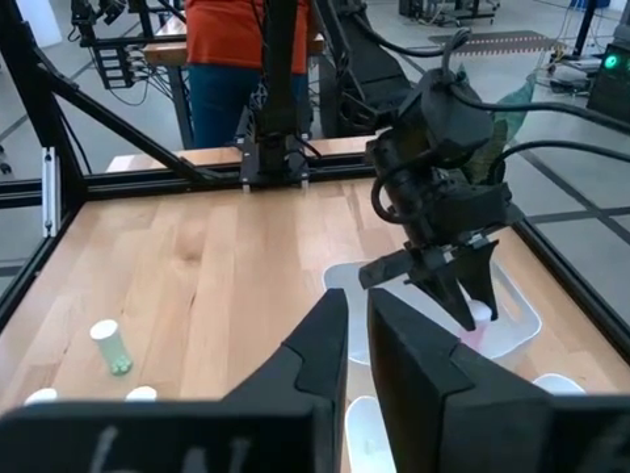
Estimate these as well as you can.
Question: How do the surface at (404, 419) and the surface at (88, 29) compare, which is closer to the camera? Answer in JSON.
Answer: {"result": "surface at (404, 419)"}

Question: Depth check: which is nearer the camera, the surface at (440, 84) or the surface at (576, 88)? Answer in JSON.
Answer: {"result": "surface at (440, 84)"}

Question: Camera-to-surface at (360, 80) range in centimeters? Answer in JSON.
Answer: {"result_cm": 42.9}

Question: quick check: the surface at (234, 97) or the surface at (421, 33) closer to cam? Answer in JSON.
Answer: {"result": "surface at (234, 97)"}

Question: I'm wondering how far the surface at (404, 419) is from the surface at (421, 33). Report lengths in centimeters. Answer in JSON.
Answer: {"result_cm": 585.5}

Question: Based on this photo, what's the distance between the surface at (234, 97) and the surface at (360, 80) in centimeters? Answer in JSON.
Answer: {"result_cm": 74.7}

